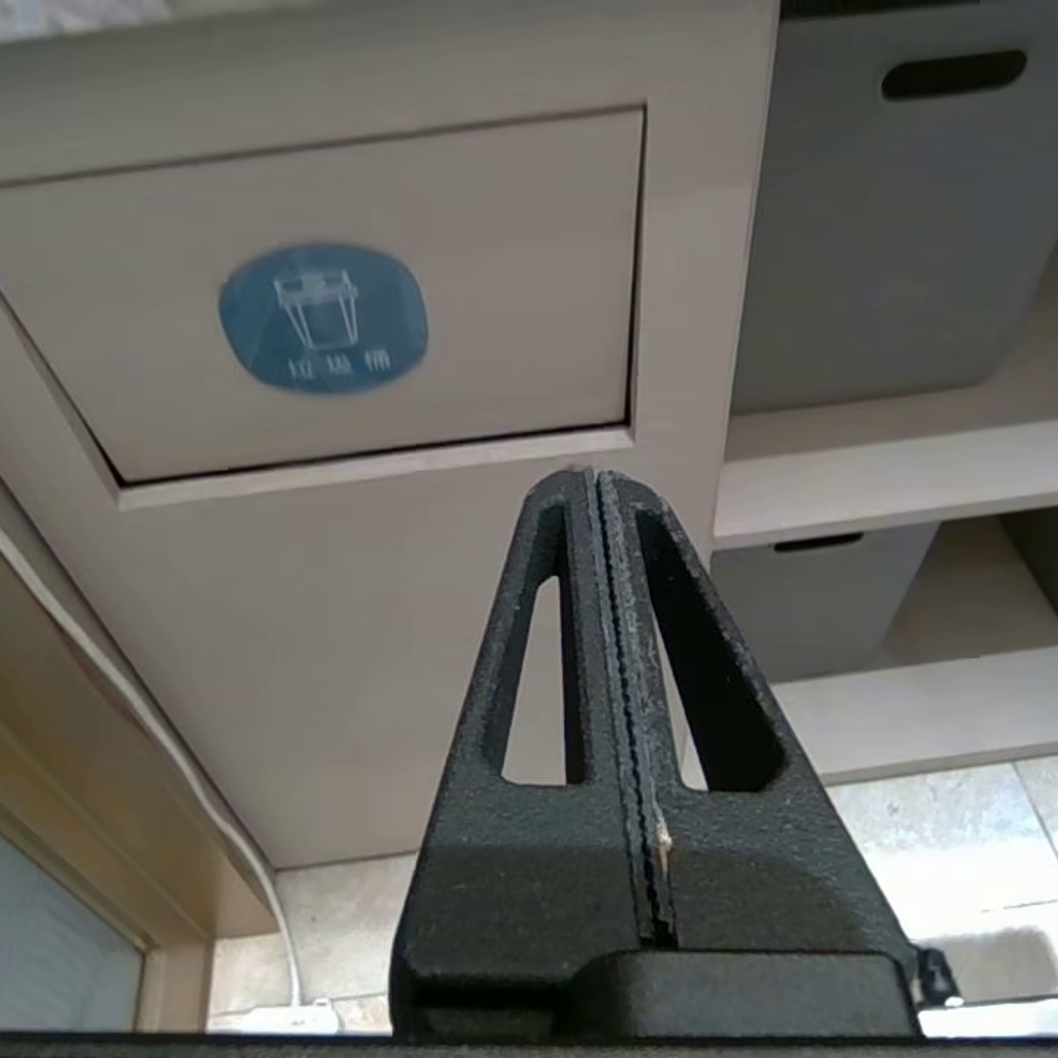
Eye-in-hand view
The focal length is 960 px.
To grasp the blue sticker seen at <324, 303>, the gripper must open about 9.8 centimetres.
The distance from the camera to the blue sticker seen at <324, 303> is 45.5 centimetres.
